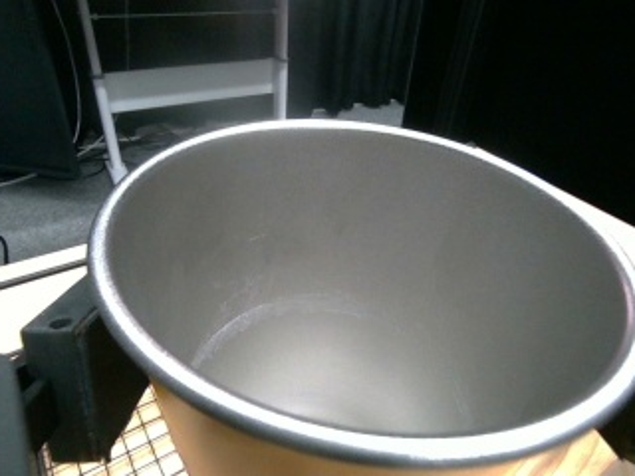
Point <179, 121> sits 2070 mm from the camera.
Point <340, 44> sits 2270 mm from the camera.
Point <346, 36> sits 2274 mm from the camera.
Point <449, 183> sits 94 mm from the camera.
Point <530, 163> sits 1363 mm from the camera.
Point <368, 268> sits 110 mm from the camera.
